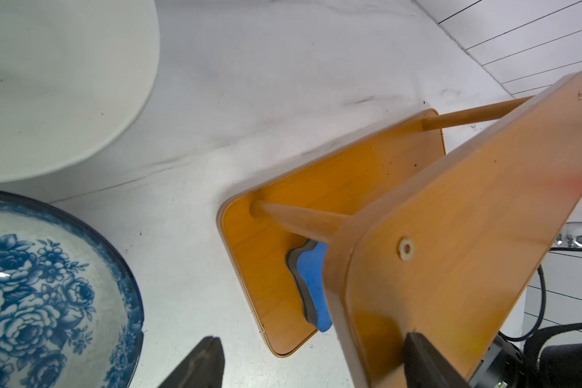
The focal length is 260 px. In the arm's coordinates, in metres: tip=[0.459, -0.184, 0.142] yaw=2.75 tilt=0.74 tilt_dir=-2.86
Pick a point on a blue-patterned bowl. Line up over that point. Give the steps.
Blue-patterned bowl: at (32, 304)
Where the gripper would land: (209, 264)
Offset right in the picture: about -0.093 m
Offset up in the picture: about -0.004 m
Picture right, in the arm's axes = (cos(yaw), sin(yaw)) = (cos(2.75), sin(2.75)) = (-0.924, 0.382)
Picture up, in the arm's axes = (-sin(yaw), cos(yaw)) = (-0.382, -0.924)
Move = offset right * picture right + offset up * picture up = -0.093 * (-0.924, 0.382) + (-0.004) * (-0.382, -0.924) = (0.087, -0.032) m
Goal = tip + move = (0.459, -0.184) + (0.087, -0.032) = (0.546, -0.216) m
Length of the move = sqrt(0.087^2 + (-0.032)^2) = 0.093 m
Lined up before moving (within 0.02 m)? 0.093 >= 0.02, so no
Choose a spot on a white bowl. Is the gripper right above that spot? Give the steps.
White bowl: at (39, 35)
Where the gripper would land: (209, 264)
Offset right in the picture: about -0.087 m
Offset up in the picture: about 0.130 m
Picture right, in the arm's axes = (cos(yaw), sin(yaw)) = (cos(2.75), sin(2.75)) = (-0.924, 0.382)
Picture up, in the arm's axes = (-sin(yaw), cos(yaw)) = (-0.382, -0.924)
Move = offset right * picture right + offset up * picture up = -0.087 * (-0.924, 0.382) + 0.130 * (-0.382, -0.924) = (0.031, -0.153) m
Goal = tip + move = (0.459, -0.184) + (0.031, -0.153) = (0.490, -0.337) m
Length of the move = sqrt(0.031^2 + (-0.153)^2) = 0.156 m
Lined up (within 0.02 m)? 0.156 >= 0.02, so no
